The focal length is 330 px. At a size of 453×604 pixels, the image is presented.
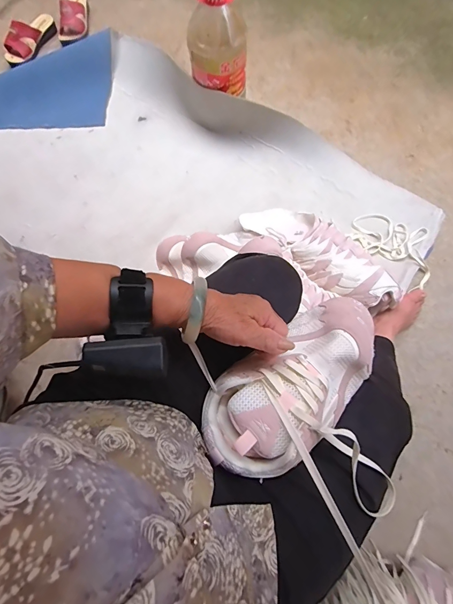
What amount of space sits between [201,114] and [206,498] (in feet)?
3.303

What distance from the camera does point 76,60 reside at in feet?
3.405

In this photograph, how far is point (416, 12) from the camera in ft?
3.725

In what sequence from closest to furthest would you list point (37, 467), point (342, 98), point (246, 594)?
point (37, 467)
point (246, 594)
point (342, 98)

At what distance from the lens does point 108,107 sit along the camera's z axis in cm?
103.0

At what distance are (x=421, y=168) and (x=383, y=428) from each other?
84.0cm

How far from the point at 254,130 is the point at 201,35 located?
0.874ft

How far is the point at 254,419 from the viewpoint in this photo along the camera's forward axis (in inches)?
13.83

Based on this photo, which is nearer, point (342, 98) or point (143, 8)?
point (342, 98)

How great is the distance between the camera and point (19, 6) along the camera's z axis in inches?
46.42

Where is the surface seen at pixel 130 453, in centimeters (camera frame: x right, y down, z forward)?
(-8.2, 13.0, 28.8)

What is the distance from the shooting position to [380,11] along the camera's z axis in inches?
44.95

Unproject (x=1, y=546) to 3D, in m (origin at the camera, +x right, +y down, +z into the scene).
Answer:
(-0.109, 0.118, 0.162)

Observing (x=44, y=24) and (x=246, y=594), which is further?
(x=44, y=24)

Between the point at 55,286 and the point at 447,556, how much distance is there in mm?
898

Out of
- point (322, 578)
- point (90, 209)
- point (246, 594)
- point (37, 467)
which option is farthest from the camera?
point (90, 209)

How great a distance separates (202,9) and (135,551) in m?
0.989

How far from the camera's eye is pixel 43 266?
26.4 cm

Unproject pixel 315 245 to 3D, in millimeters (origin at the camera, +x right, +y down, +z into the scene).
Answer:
(200, -128, 753)

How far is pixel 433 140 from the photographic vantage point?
3.198ft

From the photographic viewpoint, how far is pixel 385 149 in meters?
0.987

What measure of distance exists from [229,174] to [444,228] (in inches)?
24.27

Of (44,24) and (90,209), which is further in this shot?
(44,24)
